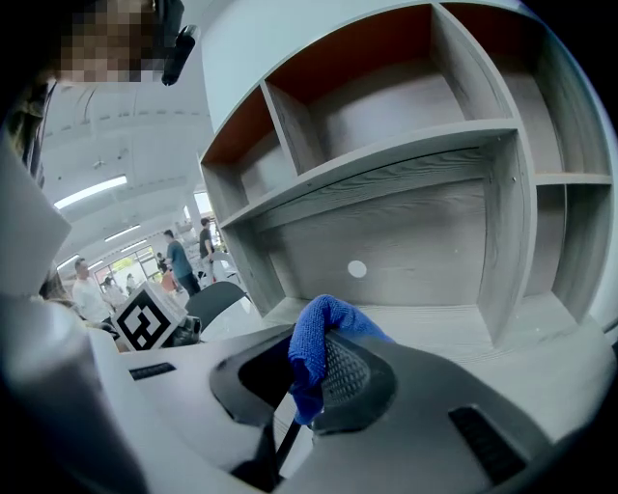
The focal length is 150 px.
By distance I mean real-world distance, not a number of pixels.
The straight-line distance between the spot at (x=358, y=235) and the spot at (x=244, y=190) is 40.5 centimetres.
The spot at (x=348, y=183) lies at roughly 27.8 centimetres from the camera.
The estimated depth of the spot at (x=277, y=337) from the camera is 8.4 centimetres.
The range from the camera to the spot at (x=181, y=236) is 305.4 centimetres.
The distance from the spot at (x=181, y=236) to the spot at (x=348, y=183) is 436.8 centimetres.
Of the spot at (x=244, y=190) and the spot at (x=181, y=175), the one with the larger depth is the spot at (x=181, y=175).
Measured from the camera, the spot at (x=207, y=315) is 68.8 centimetres away.
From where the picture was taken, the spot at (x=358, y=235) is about 33.2 centimetres away.
